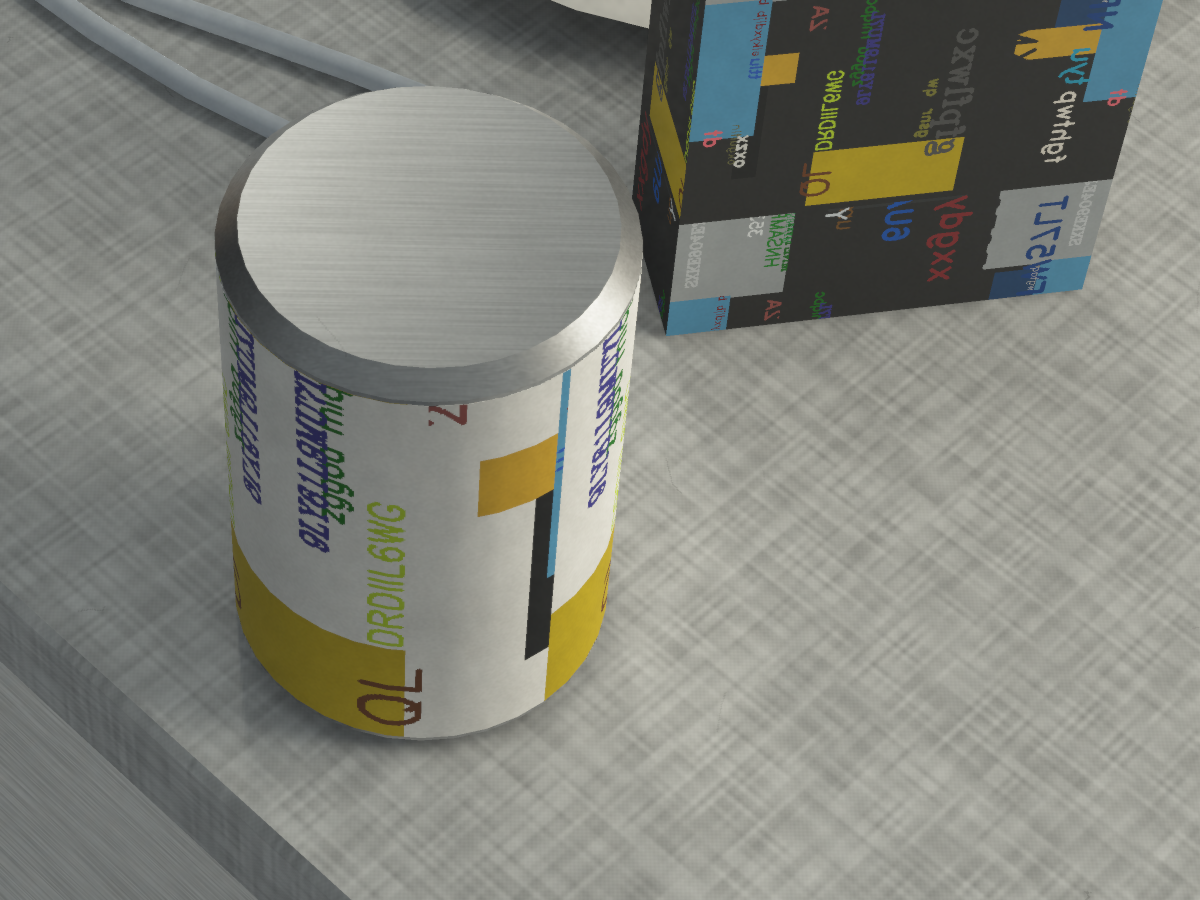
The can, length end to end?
12.6 cm
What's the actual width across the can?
7.2 cm
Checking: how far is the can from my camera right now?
49.3 cm
